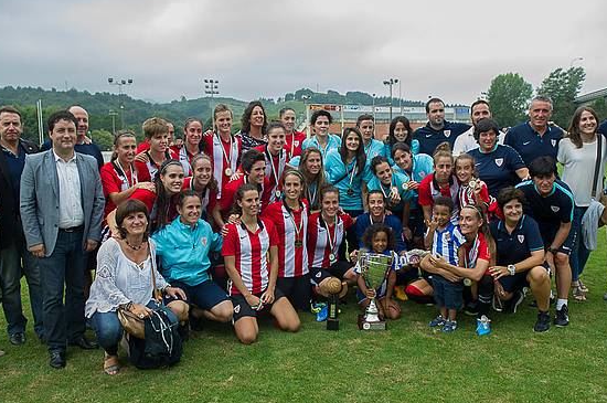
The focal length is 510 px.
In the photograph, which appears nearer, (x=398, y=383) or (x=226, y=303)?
(x=398, y=383)

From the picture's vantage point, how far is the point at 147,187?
4.73 meters

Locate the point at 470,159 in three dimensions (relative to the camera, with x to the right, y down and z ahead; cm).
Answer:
(174, -44, 533)

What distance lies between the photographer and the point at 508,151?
218 inches

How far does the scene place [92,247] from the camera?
4569mm

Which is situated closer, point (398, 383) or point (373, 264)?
point (398, 383)

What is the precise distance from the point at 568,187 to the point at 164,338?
4.55 metres

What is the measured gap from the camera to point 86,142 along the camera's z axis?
5266 mm

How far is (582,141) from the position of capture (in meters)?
5.69

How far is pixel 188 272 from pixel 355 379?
6.71ft

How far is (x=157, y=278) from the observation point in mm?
4584

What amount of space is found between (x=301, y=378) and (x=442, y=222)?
2.21 meters

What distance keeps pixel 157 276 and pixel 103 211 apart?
775 millimetres

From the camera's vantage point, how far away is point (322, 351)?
4518 mm

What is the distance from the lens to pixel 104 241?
4.41 m

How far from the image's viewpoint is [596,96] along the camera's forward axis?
75933 millimetres

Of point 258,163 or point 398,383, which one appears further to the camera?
point 258,163

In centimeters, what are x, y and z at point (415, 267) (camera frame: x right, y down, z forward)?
(133, 78, 603)

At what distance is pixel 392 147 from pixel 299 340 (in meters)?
2.77

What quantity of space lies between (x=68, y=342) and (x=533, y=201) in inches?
190

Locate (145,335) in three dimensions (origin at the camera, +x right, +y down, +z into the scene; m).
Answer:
(-1.28, 1.08, 4.12)
